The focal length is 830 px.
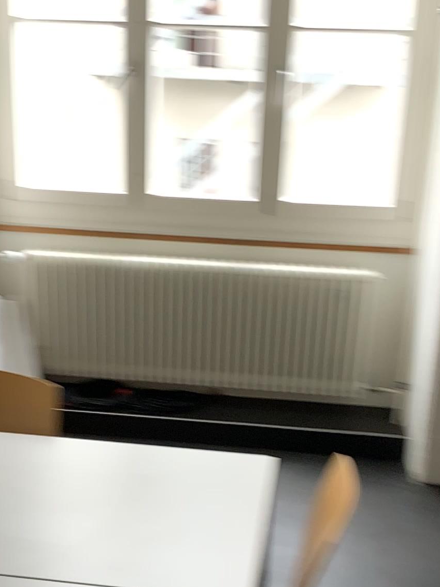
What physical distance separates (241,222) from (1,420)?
1909 mm

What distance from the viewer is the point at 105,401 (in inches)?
157

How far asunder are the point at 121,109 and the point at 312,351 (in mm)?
1402

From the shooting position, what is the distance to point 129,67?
12.3 feet

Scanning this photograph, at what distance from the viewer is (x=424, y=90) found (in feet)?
11.4

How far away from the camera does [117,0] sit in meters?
3.67

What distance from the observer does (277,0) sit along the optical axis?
3.64 metres

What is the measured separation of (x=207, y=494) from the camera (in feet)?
5.86

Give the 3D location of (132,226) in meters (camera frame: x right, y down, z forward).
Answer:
(-0.41, -0.31, 3.93)

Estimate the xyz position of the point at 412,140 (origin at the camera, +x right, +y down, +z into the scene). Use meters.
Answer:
(0.82, -0.64, 3.57)

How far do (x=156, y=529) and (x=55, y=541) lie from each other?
0.20 meters

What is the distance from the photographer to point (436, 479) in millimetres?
3486

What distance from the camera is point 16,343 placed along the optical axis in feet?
12.5

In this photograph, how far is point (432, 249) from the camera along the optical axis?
134 inches

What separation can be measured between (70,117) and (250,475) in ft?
8.08

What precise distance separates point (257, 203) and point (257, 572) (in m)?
2.45

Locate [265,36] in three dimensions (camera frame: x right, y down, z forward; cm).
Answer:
(20, -111, 368)
